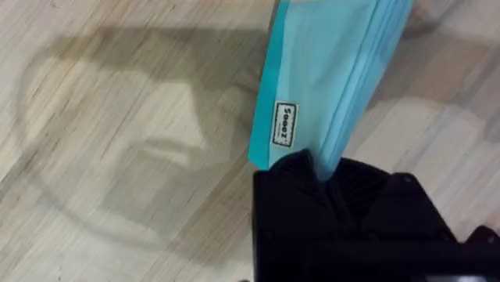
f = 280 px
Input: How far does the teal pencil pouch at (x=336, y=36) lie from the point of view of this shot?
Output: 17.6 cm.
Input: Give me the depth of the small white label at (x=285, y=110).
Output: 19.7 cm.
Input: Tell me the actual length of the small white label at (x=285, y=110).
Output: 3.0 cm.
